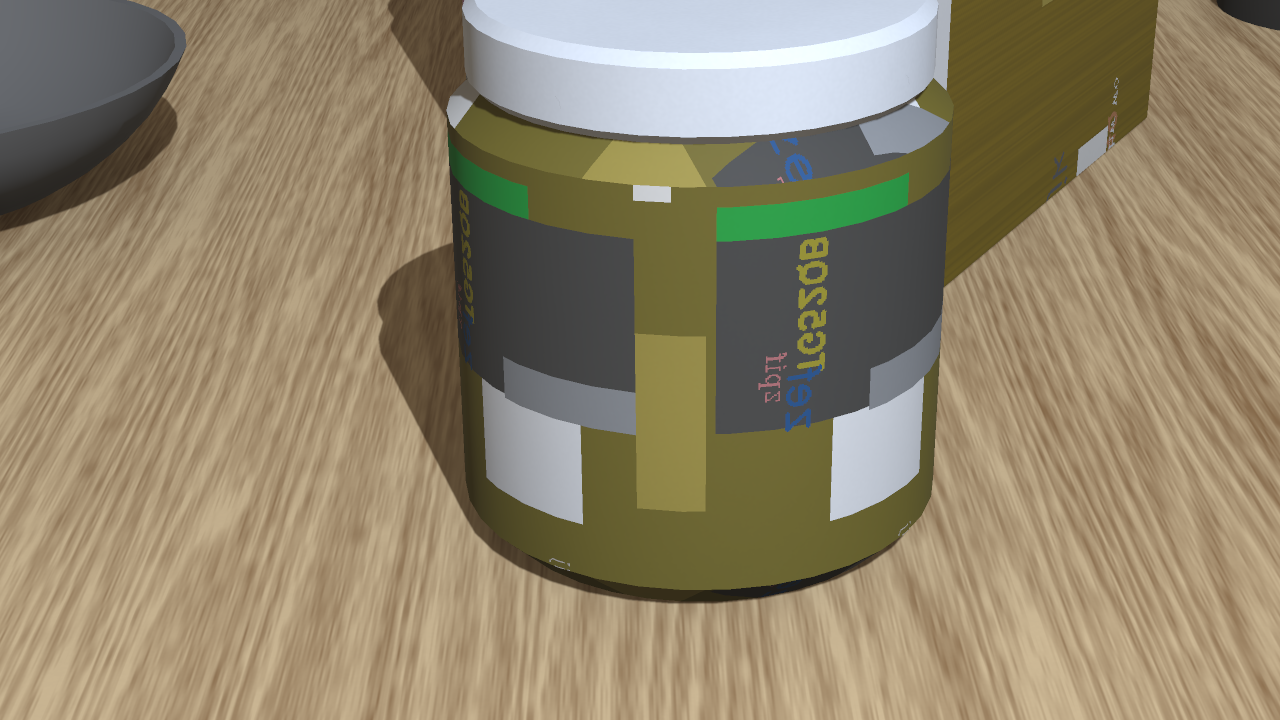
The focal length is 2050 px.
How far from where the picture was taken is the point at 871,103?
0.329 meters

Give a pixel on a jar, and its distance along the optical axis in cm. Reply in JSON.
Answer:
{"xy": [699, 284], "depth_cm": 32.7}

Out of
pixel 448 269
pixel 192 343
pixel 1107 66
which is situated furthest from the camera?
pixel 1107 66

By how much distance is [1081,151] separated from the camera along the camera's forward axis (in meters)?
0.552

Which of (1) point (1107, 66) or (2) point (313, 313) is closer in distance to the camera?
(2) point (313, 313)

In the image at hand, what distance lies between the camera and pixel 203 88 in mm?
637

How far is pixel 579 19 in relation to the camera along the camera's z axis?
335 mm

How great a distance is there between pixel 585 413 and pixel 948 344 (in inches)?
5.47

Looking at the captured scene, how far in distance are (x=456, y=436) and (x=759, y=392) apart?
0.100 meters

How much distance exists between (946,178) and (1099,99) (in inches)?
8.65

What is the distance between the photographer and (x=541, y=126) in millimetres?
332

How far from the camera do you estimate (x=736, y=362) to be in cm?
33.3

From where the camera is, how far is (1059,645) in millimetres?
345

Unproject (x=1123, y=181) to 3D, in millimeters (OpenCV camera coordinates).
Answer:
(130, -48, 551)

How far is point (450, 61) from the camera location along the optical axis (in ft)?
2.167

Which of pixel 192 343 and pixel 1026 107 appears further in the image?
pixel 1026 107

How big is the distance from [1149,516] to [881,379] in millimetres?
71

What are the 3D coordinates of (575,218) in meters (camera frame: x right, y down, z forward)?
(-0.010, -0.023, 0.328)
